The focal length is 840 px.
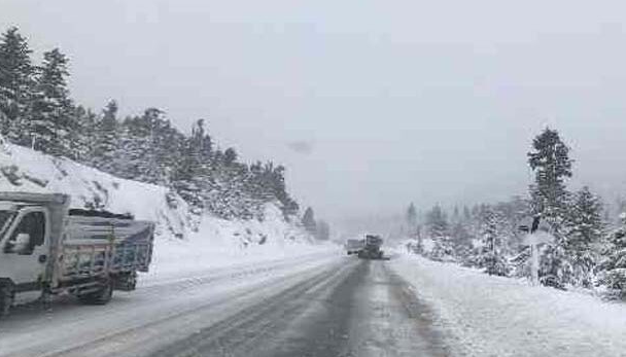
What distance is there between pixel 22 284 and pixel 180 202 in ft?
208

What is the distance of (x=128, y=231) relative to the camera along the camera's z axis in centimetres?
1955

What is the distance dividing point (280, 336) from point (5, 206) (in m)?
5.18

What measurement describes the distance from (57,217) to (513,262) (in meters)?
52.7

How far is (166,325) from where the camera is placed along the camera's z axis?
14491mm

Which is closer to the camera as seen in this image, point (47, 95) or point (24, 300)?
point (24, 300)

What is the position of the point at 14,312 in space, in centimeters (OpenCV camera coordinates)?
(-543, 244, 1533)

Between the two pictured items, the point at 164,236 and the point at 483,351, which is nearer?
the point at 483,351

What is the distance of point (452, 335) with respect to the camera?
1518 cm

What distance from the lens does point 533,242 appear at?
27.9 meters

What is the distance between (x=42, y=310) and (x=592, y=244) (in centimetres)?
4954

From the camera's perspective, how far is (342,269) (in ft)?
155

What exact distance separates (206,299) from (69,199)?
228 inches

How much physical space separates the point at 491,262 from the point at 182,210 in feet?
91.1

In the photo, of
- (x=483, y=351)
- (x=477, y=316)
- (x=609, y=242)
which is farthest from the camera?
(x=609, y=242)

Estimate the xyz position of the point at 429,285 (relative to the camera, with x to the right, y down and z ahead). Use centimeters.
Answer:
(453, 415, 3241)

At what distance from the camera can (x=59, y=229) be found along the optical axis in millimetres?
15131

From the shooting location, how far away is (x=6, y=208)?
14.2 m

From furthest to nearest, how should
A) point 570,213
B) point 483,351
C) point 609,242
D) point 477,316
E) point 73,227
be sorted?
point 570,213
point 609,242
point 477,316
point 73,227
point 483,351

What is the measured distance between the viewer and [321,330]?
49.9ft

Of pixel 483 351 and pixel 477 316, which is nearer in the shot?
pixel 483 351

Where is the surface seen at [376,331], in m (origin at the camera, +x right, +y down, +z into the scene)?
(1.17, 2.83, 15.42)

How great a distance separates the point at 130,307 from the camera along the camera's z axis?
17650mm
